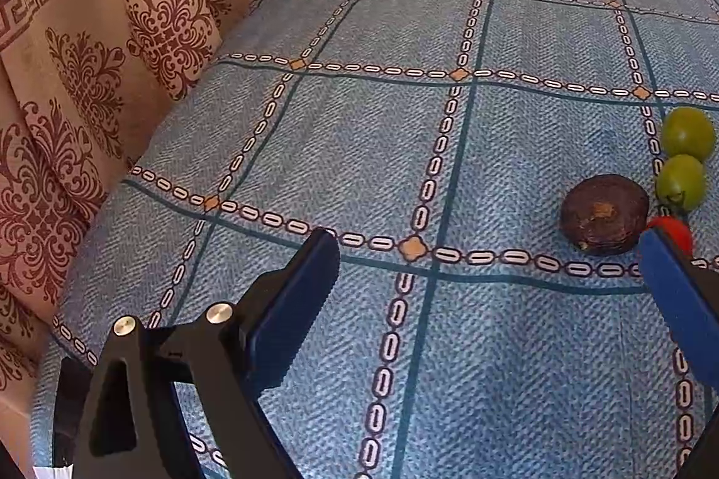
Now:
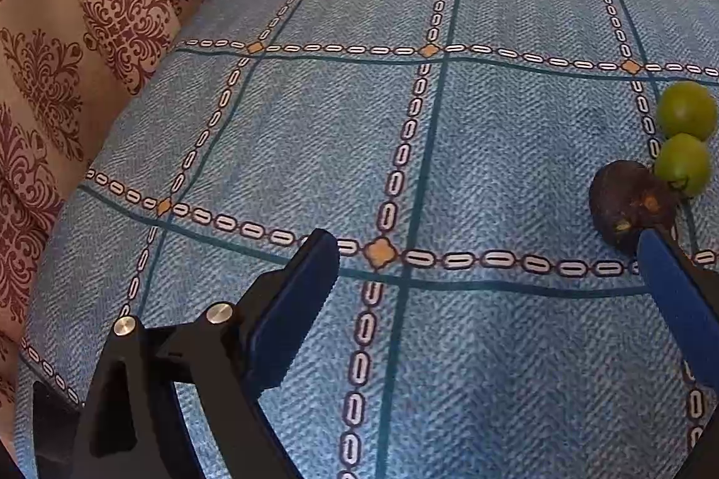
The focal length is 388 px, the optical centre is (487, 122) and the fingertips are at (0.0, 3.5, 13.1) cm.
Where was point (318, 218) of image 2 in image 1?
[358, 218]
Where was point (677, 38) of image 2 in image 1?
[686, 66]
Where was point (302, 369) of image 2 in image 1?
[338, 347]
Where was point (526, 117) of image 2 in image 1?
[544, 137]
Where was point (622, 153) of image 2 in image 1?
[629, 170]
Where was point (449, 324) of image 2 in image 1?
[470, 311]
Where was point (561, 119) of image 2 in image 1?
[575, 140]
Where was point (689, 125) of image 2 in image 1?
[689, 147]
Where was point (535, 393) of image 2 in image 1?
[541, 374]
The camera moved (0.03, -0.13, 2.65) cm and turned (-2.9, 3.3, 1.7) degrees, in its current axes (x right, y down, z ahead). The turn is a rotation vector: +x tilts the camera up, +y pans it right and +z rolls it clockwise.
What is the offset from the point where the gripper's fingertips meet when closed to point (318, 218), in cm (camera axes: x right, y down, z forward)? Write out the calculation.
Match in image 1: (358, 218)
Lens distortion: too large to triangulate
Depth by eye ~ 15.6 cm
Right of the camera ~ -7.5 cm
Down from the camera ~ 4.2 cm
Offset = (right, down, depth) - fingertips = (-7.5, 4.2, 15.6) - (0.0, 3.5, 13.1) = (-7.5, 0.7, 2.5) cm
Between the fingers? no
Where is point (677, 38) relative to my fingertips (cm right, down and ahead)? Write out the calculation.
Match in image 1: (686, 66)
Lens distortion: too large to triangulate
Depth by eye ~ 25.7 cm
Right of the camera ~ 14.0 cm
Down from the camera ~ -6.2 cm
Offset = (right, down, depth) - fingertips = (14.0, -6.2, 25.7) - (0.0, 3.5, 13.1) = (14.0, -9.7, 12.6) cm
Between the fingers? no
